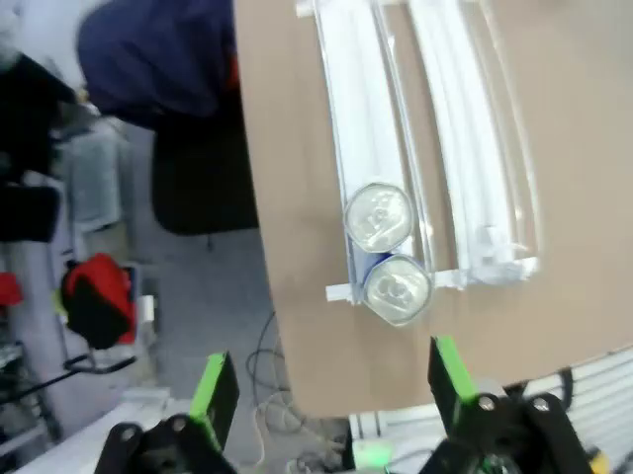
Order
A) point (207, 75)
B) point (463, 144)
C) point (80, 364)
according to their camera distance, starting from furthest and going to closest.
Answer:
point (80, 364) > point (207, 75) > point (463, 144)

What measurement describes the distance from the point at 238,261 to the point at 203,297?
0.223 m

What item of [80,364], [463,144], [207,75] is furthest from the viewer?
[80,364]

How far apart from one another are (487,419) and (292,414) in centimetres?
144.1

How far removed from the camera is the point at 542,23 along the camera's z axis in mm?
352

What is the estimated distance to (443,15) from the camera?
0.367 metres

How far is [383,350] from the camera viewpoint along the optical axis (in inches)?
15.88

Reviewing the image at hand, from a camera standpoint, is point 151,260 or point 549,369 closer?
point 549,369

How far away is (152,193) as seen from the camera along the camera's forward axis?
0.963 meters

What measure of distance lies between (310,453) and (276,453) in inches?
5.95

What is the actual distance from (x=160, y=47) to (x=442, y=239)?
72.3 cm

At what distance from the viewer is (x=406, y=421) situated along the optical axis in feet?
1.783

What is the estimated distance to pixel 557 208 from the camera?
0.368 m

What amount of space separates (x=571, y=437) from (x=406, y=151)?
35.7cm

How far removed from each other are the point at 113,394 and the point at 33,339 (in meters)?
0.644

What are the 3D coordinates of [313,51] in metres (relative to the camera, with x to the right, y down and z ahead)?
(-0.013, -0.252, 0.394)

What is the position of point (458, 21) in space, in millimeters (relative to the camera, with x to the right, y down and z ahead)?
(171, -298, 365)

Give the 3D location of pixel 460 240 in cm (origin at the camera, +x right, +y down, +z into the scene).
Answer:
(15.2, -1.7, 37.8)

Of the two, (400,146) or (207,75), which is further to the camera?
(207,75)

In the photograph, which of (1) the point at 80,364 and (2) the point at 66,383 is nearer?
(1) the point at 80,364

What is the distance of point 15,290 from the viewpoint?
1.463 meters

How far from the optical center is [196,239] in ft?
4.602

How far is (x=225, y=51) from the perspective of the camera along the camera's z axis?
74.3 centimetres
